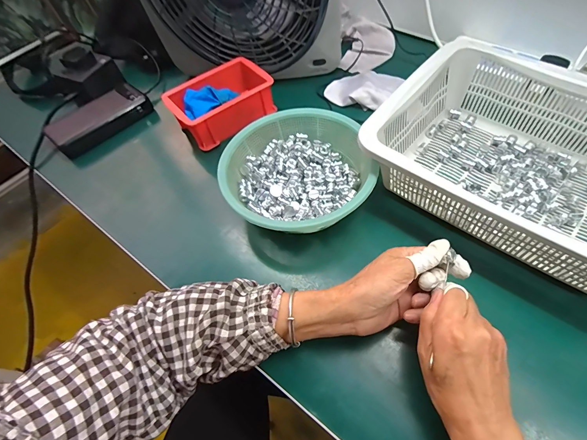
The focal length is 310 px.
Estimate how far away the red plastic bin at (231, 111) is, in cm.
47.1
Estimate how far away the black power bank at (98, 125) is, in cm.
48.7
